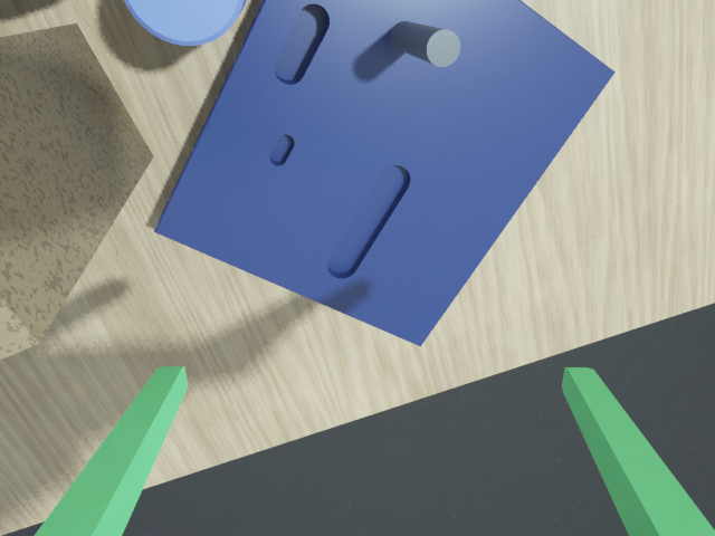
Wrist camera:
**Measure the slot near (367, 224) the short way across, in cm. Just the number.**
1.2

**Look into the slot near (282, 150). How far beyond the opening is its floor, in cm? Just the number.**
0.6

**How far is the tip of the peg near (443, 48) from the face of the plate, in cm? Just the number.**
4.4

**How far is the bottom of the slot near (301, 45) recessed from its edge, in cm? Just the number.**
1.1

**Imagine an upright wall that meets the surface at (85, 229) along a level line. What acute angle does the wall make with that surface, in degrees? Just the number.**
0

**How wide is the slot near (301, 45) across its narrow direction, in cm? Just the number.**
1.0

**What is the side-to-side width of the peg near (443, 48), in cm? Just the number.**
0.9

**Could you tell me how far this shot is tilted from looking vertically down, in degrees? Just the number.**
28

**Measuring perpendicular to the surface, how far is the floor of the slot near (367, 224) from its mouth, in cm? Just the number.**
0.5

